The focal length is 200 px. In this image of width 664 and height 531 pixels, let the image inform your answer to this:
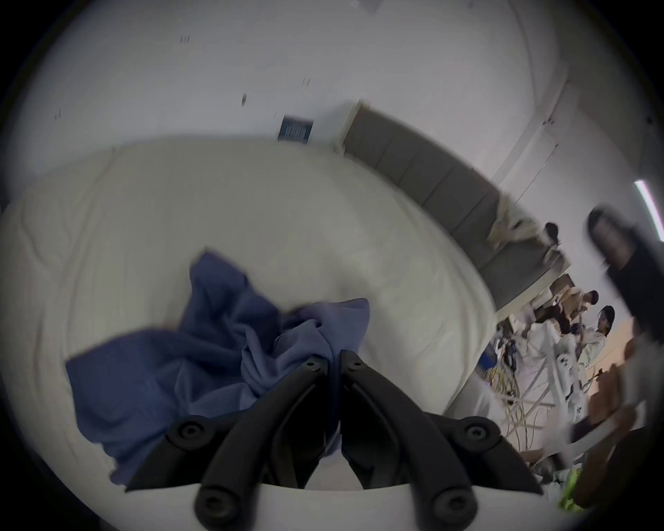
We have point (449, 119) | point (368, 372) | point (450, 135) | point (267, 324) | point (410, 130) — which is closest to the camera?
point (368, 372)

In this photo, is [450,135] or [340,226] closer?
[340,226]

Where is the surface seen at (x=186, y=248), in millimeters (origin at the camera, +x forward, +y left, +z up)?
(275, 248, 30)

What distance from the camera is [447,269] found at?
21.15 inches

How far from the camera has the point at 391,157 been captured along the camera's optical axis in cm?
75.9

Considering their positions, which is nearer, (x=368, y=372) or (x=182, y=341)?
(x=368, y=372)

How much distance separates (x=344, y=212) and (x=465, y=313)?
1.433 ft

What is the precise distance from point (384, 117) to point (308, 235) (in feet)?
2.548

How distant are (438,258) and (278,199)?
1.617 feet

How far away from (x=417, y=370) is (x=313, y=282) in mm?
252

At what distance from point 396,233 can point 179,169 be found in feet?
2.141

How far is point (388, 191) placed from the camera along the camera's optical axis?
2.389 feet

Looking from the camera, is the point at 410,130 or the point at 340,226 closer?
the point at 340,226

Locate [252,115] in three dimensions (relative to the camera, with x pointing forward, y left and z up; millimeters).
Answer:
(701, 378, 713)

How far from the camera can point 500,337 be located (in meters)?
1.180

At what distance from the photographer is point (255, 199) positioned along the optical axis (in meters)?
0.422

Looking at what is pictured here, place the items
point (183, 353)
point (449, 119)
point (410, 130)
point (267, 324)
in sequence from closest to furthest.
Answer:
point (183, 353) → point (267, 324) → point (410, 130) → point (449, 119)

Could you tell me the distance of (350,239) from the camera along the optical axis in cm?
45.5

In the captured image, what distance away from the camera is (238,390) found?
153 mm

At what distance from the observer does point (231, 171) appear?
0.465 metres

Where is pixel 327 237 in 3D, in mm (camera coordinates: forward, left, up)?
(430, 10, 63)

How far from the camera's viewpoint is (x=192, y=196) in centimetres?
35.0

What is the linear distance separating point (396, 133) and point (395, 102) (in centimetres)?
57.9
